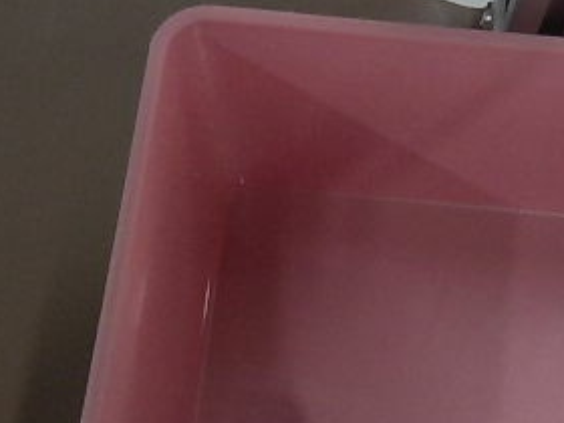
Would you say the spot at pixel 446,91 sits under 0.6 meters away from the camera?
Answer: yes
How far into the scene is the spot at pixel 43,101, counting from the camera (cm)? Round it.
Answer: 35 centimeters, roughly.
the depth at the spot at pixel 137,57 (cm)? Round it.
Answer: It's about 36 centimeters away.
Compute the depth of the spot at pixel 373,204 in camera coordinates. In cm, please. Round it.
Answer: I'd say 33 centimeters.
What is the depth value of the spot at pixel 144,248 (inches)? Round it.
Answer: About 9 inches from the camera.
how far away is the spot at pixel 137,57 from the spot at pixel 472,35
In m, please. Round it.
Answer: It comes to 0.16 meters.
